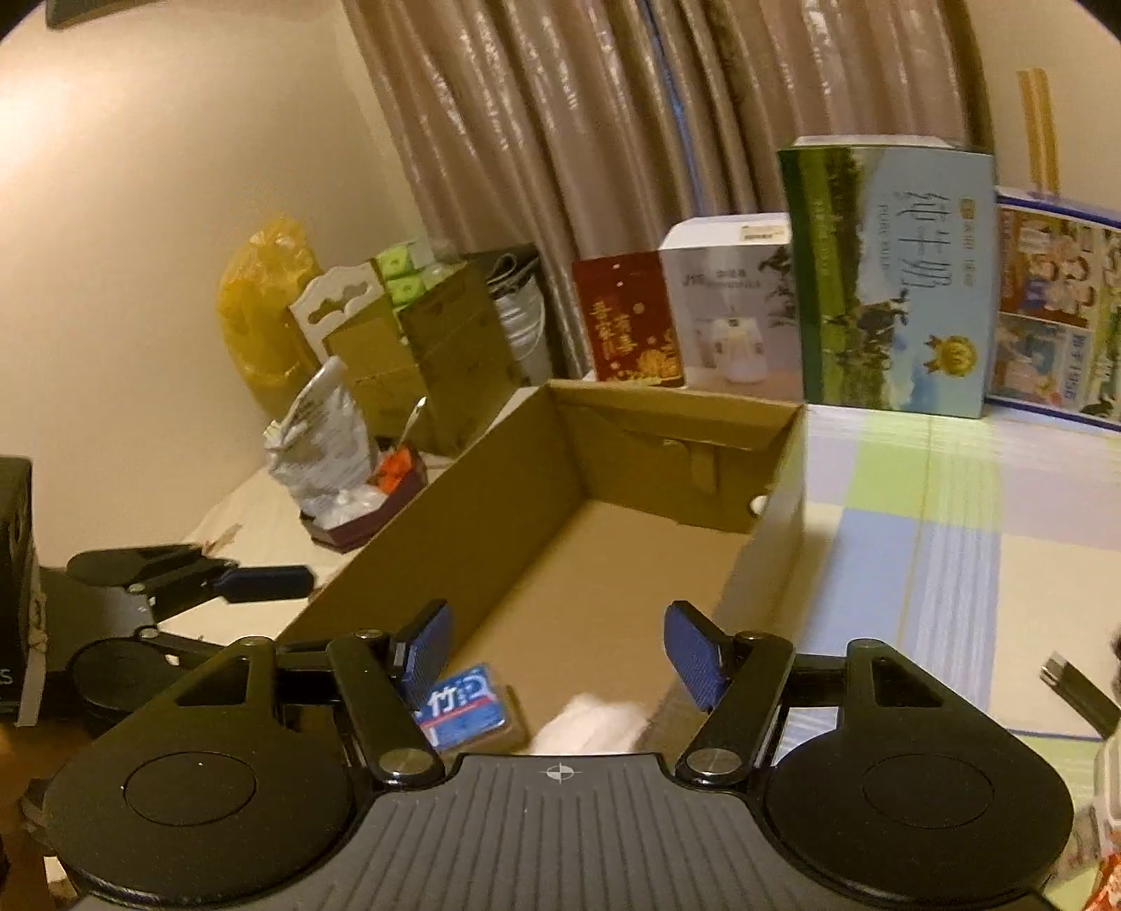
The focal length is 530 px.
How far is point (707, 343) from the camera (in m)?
0.529
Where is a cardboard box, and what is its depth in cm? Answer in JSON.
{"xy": [601, 504], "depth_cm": 48.5}
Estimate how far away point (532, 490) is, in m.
0.434
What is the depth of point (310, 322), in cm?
125.2
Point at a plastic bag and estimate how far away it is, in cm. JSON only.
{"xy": [274, 263], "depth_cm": 123.3}
